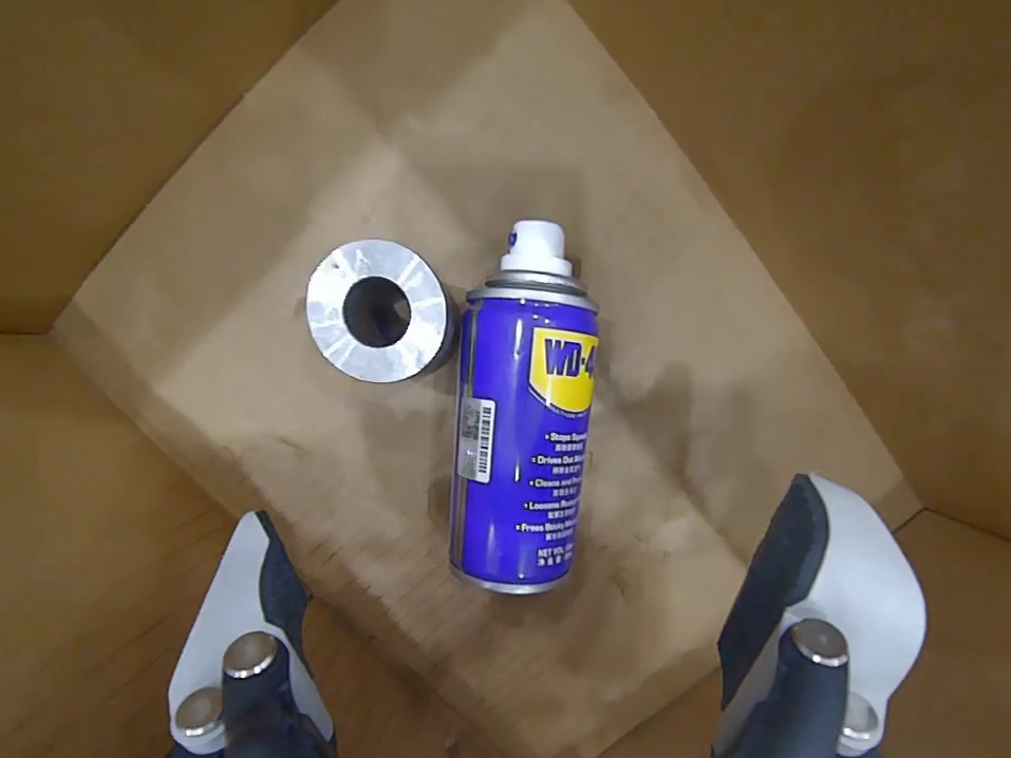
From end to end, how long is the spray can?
Around 0.112 metres long.

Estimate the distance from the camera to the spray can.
Close to 0.143 metres.

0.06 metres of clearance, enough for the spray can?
Yes.

